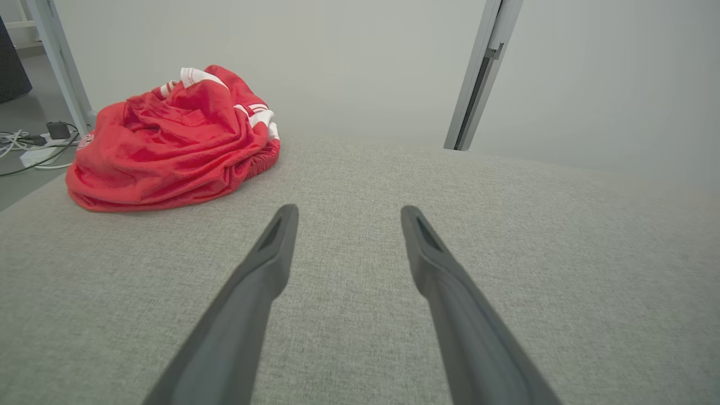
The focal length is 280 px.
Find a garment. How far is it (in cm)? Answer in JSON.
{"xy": [175, 139], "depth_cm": 25.7}
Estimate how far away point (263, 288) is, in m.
0.072
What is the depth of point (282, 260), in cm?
8.1
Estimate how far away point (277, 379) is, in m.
0.150
